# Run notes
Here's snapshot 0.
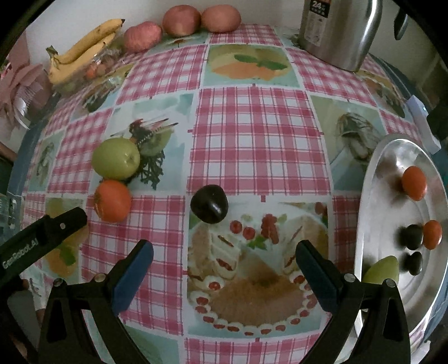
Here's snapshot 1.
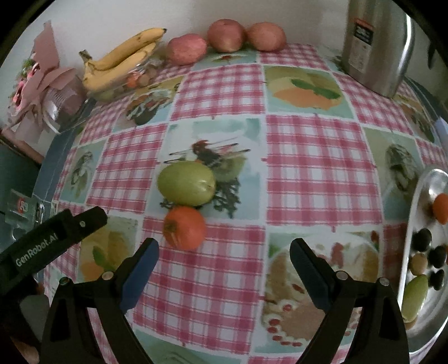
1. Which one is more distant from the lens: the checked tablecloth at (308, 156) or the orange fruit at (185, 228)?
The farther one is the checked tablecloth.
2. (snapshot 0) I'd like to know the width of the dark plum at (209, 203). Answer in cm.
My estimate is 2.6 cm.
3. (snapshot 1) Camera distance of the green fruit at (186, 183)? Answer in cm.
I'd estimate 13.3 cm.
